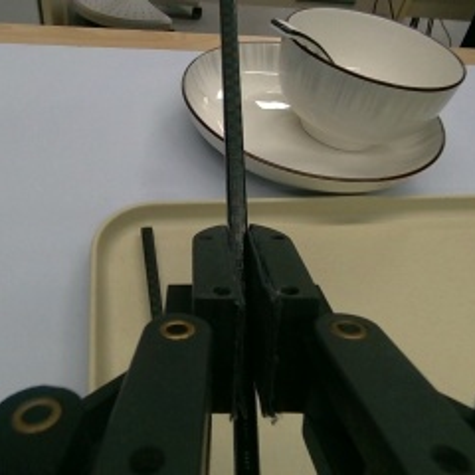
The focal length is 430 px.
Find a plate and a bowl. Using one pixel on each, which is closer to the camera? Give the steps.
Plate: pixel (384, 165), depth ≈ 28.2 cm
Bowl: pixel (365, 101), depth ≈ 23.9 cm
Compare the depths: 23.9 < 28.2
Answer: bowl
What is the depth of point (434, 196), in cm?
26.0
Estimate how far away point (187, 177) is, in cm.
27.0
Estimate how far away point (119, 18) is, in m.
1.65
